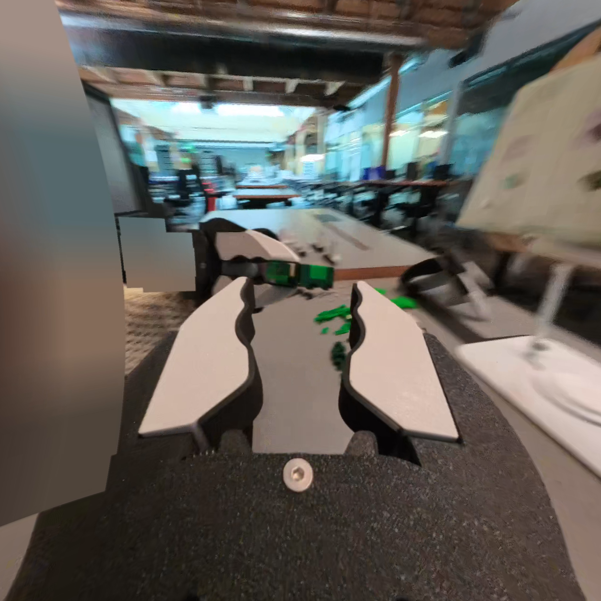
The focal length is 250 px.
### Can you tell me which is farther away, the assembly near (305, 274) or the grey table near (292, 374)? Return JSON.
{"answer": "grey table"}

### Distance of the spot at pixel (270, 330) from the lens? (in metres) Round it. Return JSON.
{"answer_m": 0.42}

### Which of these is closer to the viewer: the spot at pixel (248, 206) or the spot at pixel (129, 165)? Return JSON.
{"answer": "spot at pixel (129, 165)"}

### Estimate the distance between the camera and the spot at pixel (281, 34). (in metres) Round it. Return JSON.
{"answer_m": 3.58}

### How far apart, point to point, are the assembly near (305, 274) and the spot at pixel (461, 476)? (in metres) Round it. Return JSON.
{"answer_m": 0.14}

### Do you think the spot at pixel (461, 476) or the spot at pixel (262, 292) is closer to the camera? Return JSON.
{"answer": "spot at pixel (461, 476)"}

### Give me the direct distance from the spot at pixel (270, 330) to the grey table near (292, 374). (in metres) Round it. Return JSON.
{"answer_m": 0.11}

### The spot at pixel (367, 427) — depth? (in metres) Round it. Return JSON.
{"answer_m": 0.07}

